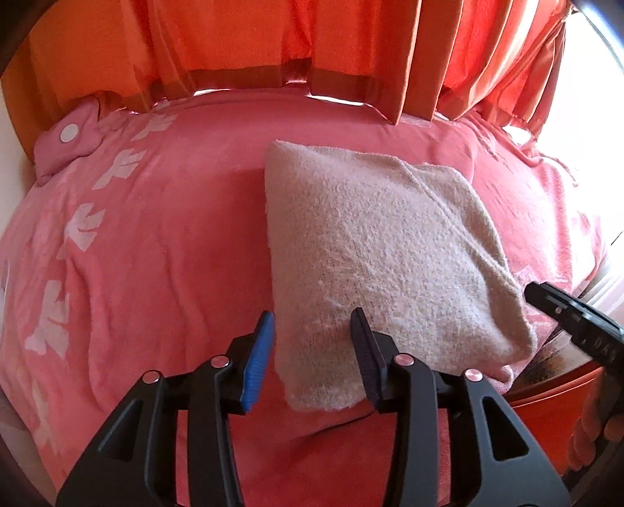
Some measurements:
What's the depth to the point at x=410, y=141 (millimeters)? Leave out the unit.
396
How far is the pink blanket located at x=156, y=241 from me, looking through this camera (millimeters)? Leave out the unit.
223
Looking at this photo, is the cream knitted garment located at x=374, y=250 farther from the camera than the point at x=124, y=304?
No.
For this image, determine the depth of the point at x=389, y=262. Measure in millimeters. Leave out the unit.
145
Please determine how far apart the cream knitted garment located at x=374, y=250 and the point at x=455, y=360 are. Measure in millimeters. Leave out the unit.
87
